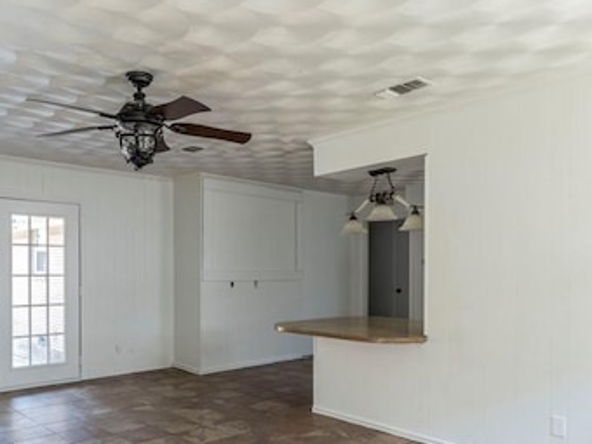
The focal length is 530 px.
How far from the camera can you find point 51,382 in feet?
18.2

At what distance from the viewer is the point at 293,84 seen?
3443 mm

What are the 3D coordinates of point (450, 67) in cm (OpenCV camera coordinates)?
(88, -88, 318)

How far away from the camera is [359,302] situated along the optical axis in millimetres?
8122

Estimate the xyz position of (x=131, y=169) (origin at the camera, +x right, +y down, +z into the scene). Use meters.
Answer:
(-1.94, -0.59, 6.22)

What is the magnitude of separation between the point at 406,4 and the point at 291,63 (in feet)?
2.77

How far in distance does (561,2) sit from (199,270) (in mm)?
4742

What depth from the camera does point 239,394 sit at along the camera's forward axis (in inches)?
207

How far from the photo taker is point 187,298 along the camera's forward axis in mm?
6428

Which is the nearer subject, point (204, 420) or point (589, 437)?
point (589, 437)

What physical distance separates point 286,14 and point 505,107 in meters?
1.78

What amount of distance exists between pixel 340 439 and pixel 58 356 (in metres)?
3.46

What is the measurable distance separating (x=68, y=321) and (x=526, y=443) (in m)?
4.70

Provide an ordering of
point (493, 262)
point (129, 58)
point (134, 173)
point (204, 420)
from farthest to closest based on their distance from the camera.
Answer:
1. point (134, 173)
2. point (204, 420)
3. point (493, 262)
4. point (129, 58)

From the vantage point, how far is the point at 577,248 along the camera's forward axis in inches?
127

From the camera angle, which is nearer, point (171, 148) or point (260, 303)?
point (171, 148)

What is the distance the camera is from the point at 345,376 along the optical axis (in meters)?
4.44

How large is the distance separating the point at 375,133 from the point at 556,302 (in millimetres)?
1884

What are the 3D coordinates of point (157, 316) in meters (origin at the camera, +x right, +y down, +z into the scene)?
(-1.75, 1.20, 6.51)

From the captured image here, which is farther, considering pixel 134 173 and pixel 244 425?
pixel 134 173

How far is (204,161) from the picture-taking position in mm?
5683

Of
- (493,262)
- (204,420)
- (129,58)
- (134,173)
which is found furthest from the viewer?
(134,173)

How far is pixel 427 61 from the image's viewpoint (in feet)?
10.2
